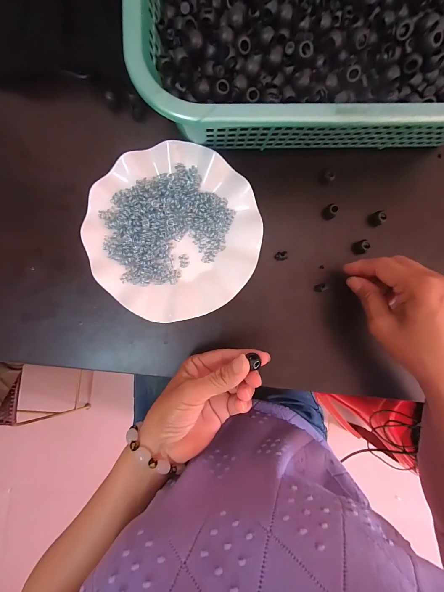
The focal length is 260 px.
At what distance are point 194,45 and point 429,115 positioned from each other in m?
0.20

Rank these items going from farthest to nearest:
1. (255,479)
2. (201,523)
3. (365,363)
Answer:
(365,363)
(255,479)
(201,523)

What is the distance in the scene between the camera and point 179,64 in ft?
0.75

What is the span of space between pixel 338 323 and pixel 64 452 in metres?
2.10

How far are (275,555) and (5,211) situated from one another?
0.41m

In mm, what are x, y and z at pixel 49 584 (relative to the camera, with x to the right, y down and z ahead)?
(-161, 269, 245)

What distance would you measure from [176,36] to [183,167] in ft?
0.36

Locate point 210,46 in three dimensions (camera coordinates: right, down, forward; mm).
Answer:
(-10, -215, 226)

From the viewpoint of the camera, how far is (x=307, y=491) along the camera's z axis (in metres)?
0.20

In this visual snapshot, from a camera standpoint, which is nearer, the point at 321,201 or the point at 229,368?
the point at 229,368

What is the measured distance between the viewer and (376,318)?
0.816 feet

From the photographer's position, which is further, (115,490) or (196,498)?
(115,490)

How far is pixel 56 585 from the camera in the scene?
24.2cm

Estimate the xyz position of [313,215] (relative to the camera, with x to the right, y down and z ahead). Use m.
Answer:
(0.108, -0.096, 0.312)

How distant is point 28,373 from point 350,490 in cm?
83.6

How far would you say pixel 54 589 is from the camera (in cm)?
24.1

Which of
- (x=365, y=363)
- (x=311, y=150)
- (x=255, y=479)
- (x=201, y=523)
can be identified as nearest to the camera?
(x=201, y=523)

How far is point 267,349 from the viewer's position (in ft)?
1.03

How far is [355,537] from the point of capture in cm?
17.5

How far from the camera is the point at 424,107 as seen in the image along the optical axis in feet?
0.70

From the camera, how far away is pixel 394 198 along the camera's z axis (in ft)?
1.07

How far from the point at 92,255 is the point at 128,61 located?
6.74 inches

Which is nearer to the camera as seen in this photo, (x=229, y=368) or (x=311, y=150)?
(x=229, y=368)
